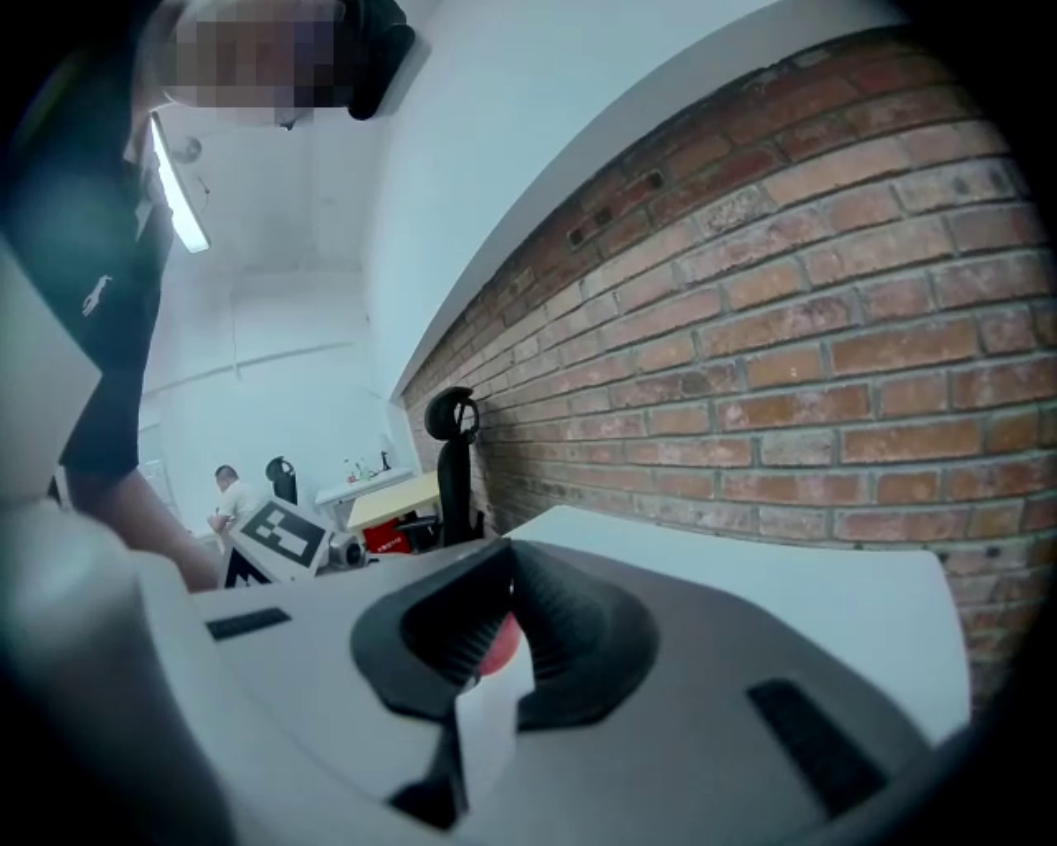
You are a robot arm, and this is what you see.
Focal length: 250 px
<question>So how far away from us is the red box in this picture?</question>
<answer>1651 mm.</answer>
